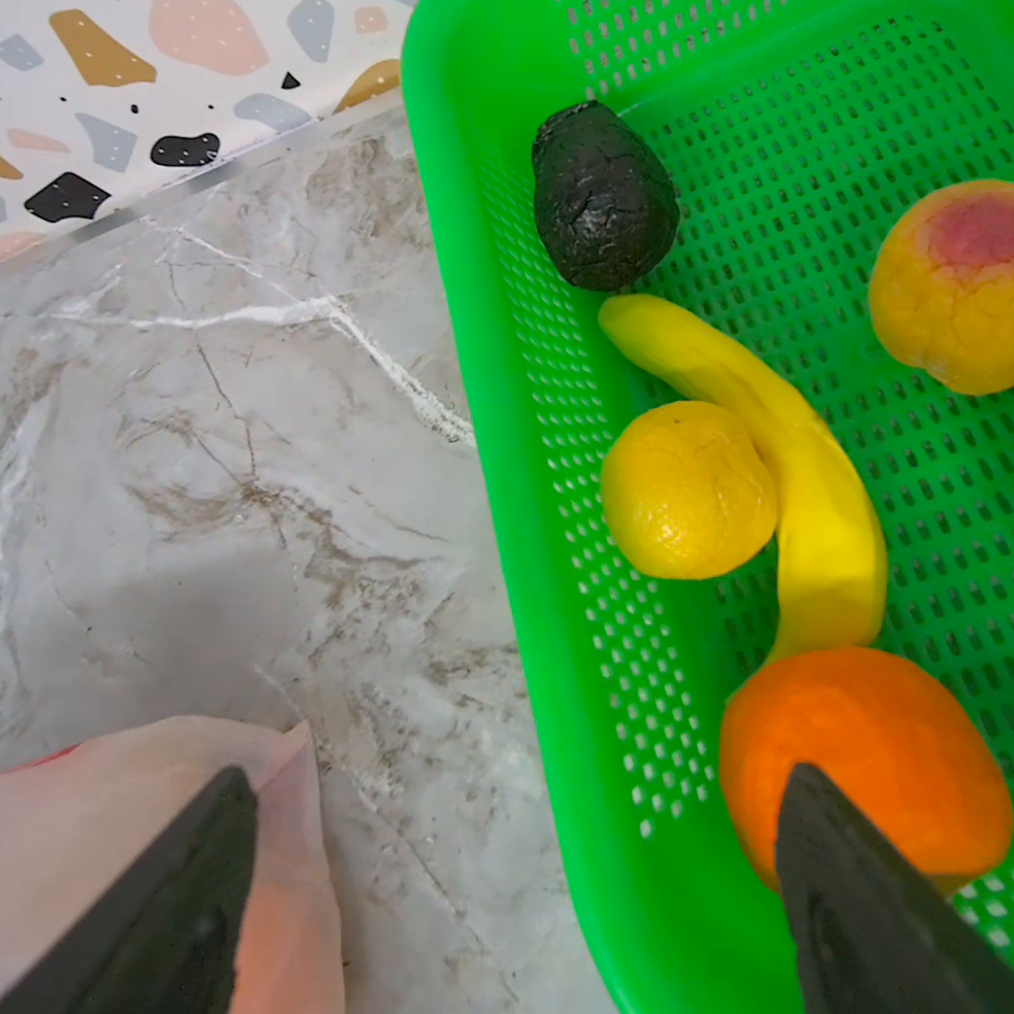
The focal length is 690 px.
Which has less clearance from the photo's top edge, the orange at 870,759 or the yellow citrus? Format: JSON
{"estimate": "the yellow citrus"}
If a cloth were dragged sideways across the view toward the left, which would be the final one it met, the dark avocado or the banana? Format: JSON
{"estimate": "the dark avocado"}
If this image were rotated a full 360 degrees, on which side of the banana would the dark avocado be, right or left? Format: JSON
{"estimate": "left"}
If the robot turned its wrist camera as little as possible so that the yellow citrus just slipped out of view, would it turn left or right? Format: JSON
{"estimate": "left"}
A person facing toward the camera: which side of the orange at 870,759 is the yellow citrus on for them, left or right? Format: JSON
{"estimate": "right"}
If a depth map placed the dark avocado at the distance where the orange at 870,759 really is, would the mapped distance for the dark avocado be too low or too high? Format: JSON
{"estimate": "too low"}
